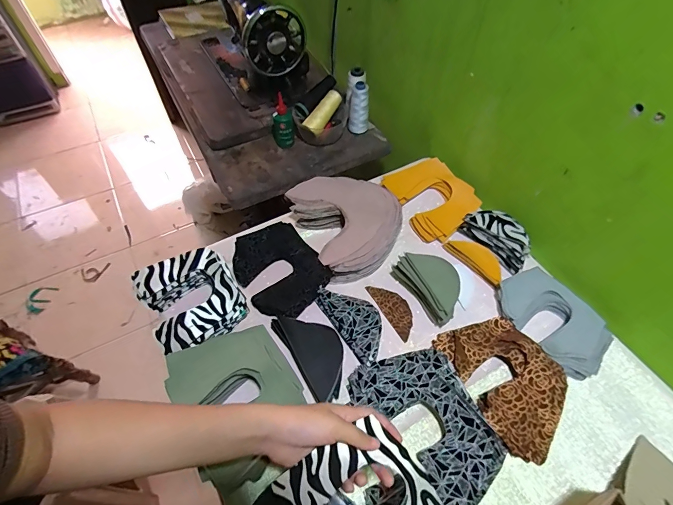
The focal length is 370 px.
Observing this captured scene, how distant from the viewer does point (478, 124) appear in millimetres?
646

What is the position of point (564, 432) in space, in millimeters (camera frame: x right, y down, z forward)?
(304, 240, 493)

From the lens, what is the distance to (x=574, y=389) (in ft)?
1.726

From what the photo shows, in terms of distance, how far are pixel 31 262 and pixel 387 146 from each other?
5.050 feet

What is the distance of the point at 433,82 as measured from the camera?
27.69 inches

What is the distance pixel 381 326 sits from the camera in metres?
0.573

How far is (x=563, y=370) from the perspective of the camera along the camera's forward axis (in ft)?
1.685

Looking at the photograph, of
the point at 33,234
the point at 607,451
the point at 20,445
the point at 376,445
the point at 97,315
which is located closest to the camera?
the point at 20,445

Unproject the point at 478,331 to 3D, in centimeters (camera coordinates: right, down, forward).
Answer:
(21.1, 11.8, 55.0)

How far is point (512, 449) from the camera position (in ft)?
1.541

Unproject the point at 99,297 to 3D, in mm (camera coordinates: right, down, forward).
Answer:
(-907, 173, 1417)

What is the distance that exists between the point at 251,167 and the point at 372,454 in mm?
614

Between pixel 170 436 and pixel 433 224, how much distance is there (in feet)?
1.698

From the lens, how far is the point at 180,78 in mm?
970

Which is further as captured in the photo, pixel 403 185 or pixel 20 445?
pixel 403 185

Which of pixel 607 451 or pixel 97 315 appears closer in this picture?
pixel 607 451

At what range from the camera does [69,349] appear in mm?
1317

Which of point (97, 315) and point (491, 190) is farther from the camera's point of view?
point (97, 315)

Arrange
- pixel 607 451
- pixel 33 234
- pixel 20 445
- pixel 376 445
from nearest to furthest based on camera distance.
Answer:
pixel 20 445
pixel 376 445
pixel 607 451
pixel 33 234

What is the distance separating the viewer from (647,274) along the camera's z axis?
0.484 m

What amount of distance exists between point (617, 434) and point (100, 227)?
1889 mm

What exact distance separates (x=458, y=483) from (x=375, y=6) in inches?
34.02

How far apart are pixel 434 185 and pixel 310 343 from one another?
40.0cm
